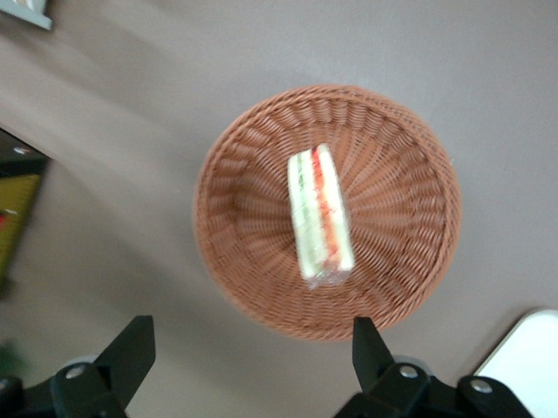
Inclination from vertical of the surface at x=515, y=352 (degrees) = 87
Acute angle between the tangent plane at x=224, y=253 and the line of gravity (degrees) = 34
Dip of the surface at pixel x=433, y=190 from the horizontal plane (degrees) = 62
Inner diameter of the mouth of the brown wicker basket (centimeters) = 27.4
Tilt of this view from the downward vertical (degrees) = 14
